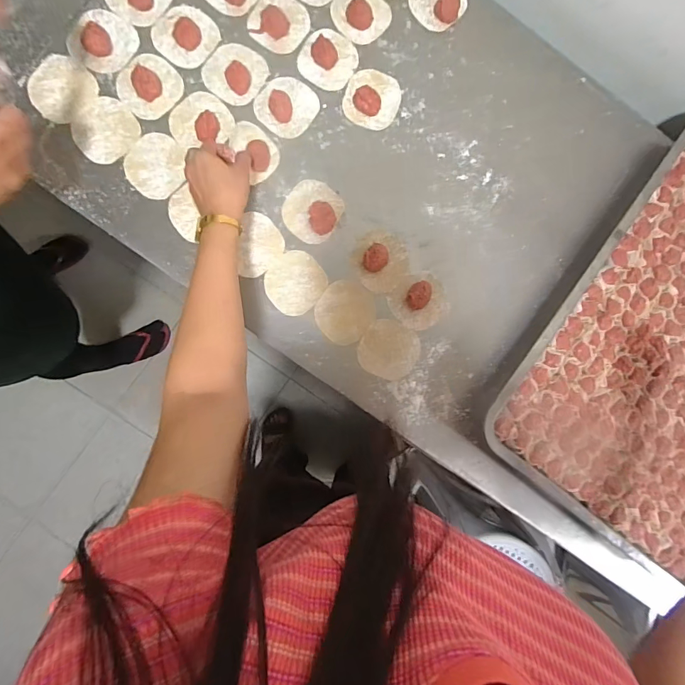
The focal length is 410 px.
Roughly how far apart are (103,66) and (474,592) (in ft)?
2.33

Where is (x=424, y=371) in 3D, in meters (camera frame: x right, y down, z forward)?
(0.114, 0.040, 0.569)

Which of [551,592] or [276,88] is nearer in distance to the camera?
[551,592]

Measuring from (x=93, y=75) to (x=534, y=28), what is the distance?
64.1cm

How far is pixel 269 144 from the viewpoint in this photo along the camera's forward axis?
1.833 ft

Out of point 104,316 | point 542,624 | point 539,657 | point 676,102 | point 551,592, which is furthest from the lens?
point 104,316

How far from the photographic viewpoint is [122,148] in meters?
0.53

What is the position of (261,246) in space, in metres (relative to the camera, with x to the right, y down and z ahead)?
(-0.111, -0.131, 0.550)

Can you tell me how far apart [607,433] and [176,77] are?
762mm

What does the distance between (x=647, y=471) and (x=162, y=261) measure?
2.363 ft

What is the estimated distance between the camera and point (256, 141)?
55.0cm

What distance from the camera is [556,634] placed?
24.6cm

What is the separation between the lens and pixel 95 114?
53.0 centimetres

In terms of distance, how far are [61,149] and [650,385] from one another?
0.85 m

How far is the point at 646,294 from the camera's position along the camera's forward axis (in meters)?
0.58

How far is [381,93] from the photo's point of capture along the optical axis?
0.58 metres

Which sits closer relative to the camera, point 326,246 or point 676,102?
point 326,246

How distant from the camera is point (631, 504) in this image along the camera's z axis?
0.56 metres

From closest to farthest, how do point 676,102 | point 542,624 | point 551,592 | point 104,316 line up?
point 542,624, point 551,592, point 676,102, point 104,316

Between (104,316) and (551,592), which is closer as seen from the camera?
(551,592)

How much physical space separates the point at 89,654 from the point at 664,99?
0.91 metres

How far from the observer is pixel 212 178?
457 mm

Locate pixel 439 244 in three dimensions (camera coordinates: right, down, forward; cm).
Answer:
(13.8, -14.0, 57.9)
